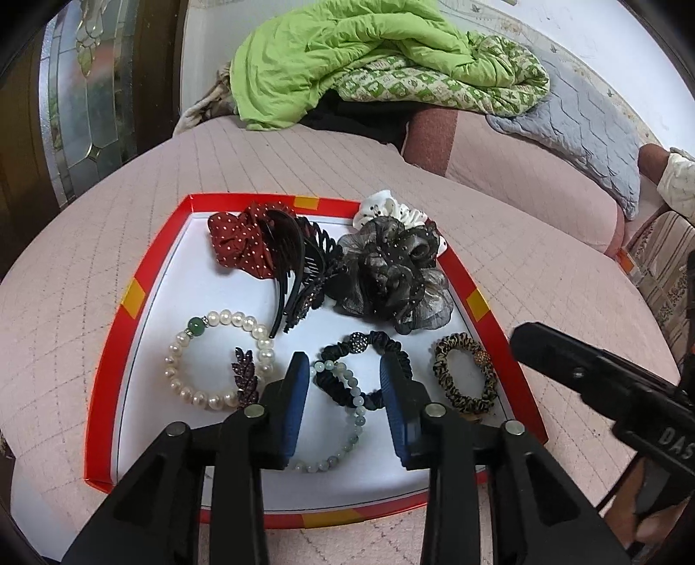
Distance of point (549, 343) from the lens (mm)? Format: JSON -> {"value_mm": 90}
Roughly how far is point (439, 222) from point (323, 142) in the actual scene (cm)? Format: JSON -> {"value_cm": 30}
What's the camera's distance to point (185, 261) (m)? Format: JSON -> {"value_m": 0.20}
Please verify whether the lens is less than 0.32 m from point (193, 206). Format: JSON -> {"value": true}
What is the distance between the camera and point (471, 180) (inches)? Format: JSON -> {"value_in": 22}
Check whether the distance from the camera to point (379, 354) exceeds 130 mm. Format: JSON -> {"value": true}
